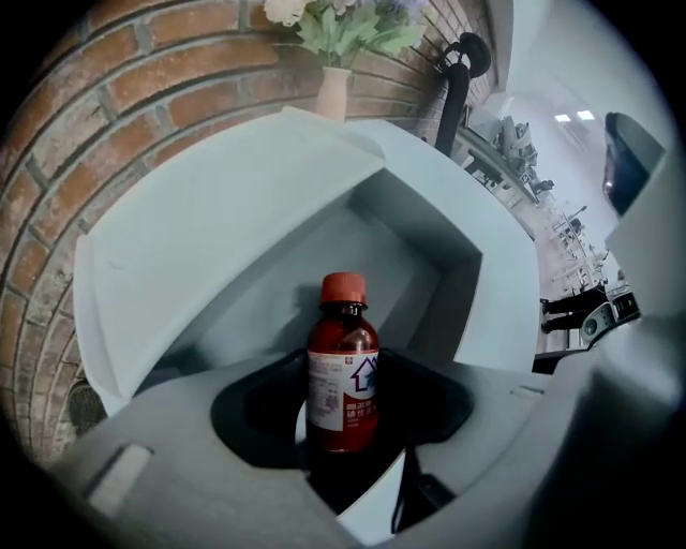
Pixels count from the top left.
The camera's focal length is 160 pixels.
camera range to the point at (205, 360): 3.8 inches
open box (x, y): (434, 253)
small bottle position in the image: (343, 365)
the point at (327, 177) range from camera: 4.0 inches
